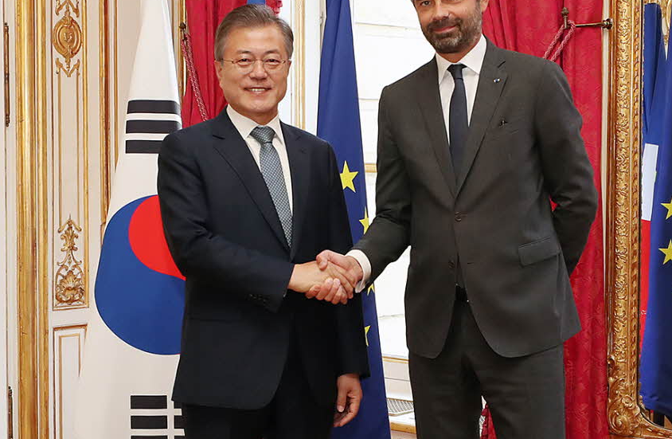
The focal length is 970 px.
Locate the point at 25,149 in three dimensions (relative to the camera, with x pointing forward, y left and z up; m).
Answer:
(3.36, 1.06, 0.24)

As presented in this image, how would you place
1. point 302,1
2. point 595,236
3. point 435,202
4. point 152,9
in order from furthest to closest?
point 302,1, point 152,9, point 595,236, point 435,202

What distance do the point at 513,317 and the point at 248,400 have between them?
0.59m

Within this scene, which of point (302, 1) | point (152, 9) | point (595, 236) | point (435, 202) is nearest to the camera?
point (435, 202)

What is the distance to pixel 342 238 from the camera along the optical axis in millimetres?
2297

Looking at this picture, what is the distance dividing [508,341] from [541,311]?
0.10 meters

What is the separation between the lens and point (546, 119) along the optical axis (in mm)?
2061

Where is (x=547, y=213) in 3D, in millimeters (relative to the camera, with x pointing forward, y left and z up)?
(2114, -465, 14)

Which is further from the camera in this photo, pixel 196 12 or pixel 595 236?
pixel 196 12

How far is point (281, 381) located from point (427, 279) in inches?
15.4

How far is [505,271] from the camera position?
205cm

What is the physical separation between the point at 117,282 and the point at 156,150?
0.43 m

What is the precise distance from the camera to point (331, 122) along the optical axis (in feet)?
9.74

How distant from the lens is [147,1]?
10.3 ft

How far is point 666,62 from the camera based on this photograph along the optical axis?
266 cm

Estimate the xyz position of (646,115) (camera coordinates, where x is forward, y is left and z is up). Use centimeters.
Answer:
(268, -87, 29)

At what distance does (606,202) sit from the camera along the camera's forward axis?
269 centimetres

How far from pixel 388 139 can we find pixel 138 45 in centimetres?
126

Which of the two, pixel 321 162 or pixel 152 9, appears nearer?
pixel 321 162

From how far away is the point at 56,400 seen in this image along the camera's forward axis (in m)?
3.46

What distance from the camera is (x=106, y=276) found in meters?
3.08

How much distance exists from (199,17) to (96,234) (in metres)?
0.88

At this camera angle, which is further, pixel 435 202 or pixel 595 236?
pixel 595 236
